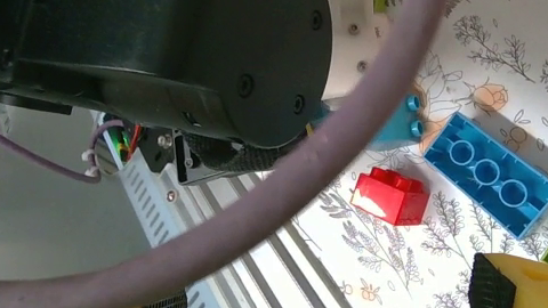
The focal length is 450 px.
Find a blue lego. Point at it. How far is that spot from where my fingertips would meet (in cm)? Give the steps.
Where the fingertips would meet: pixel (327, 276), depth: about 9.3 cm
Blue lego: pixel (494, 178), depth: about 22.2 cm
Forward = object depth - fingertip depth = 22.2 - 9.3 = 12.9 cm
Right of the fingertips: about 8.5 cm
Down from the fingertips: about 0.0 cm
Distance = sqrt(forward^2 + right^2 + down^2) = sqrt(12.9^2 + 8.5^2 + 0.0^2) = 15.4 cm
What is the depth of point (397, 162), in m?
0.28
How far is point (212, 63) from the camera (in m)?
0.10
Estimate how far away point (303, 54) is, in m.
0.13
